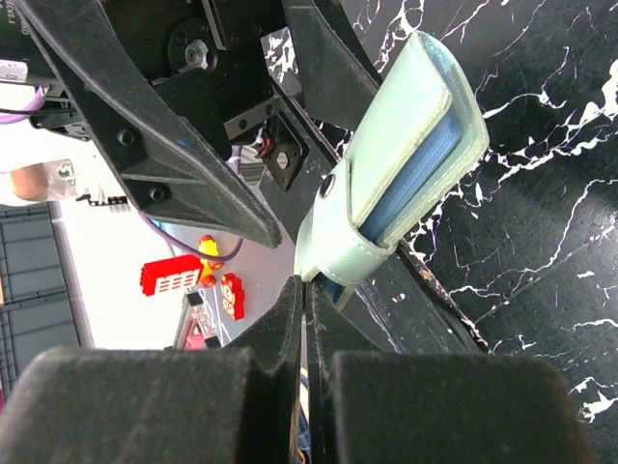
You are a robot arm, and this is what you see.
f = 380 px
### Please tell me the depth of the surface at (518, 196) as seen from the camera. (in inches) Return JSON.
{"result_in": 9.8}

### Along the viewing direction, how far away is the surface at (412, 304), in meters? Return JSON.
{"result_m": 0.341}

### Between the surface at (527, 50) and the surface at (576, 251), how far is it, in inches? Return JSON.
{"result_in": 5.0}

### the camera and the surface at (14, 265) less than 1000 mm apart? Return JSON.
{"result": false}

